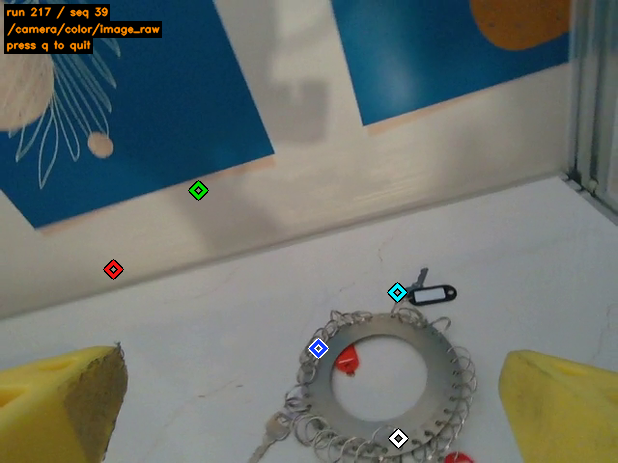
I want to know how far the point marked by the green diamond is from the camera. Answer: Around 21.6in.
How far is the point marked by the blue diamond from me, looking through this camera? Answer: 14.8in from the camera.
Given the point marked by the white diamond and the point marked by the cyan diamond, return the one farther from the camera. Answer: The point marked by the cyan diamond is deeper.
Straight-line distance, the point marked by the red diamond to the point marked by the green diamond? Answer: Around 8.8in.
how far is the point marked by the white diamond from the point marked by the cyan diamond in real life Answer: It comes to 6.2in.
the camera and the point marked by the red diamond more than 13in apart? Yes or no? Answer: yes
